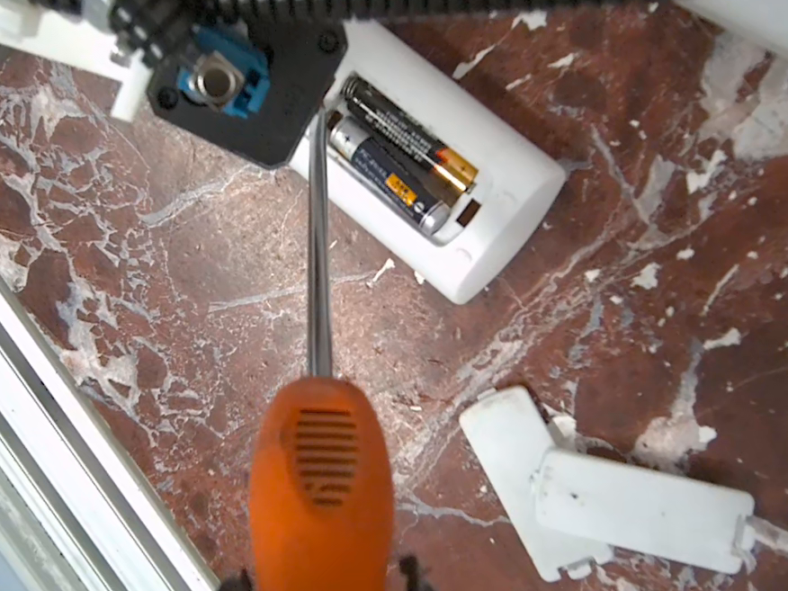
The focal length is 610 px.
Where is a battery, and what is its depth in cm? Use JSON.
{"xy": [380, 164], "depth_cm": 18.1}
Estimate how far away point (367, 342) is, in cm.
21.6
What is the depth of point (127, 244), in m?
0.24
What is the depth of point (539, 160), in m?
0.17
